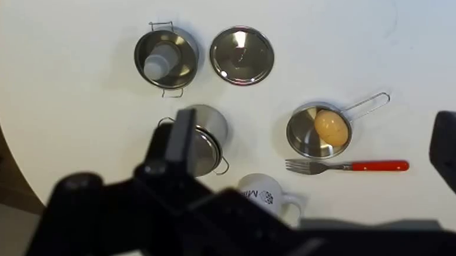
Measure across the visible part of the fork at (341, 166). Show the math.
Physical span ≈ 19.8 cm
Edges: (286, 166), (408, 168)
Apparent span = sqrt((408 - 286)^2 + (168 - 166)^2) = 122 px
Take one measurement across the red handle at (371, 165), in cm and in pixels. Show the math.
Physical span ≈ 9.0 cm
Edges: (351, 165), (409, 165)
Apparent span = 409 - 351 = 58 px
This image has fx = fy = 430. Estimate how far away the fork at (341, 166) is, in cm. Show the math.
Distance = focal length * physical span / apparent span = 430 * 19.8 / 122 = 69.8 cm
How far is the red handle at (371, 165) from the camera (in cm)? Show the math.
Distance = focal length * physical span / apparent span = 430 * 9.0 / 58 = 66.7 cm
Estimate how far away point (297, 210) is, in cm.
78.6
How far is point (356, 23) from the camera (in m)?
0.616
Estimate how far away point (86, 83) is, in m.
0.771
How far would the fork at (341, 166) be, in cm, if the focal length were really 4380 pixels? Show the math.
Distance = focal length * physical span / apparent span = 4380 * 19.8 / 122 = 710.9 cm
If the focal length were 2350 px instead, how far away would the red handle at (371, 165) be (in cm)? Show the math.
Distance = focal length * physical span / apparent span = 2350 * 9.0 / 58 = 364.7 cm
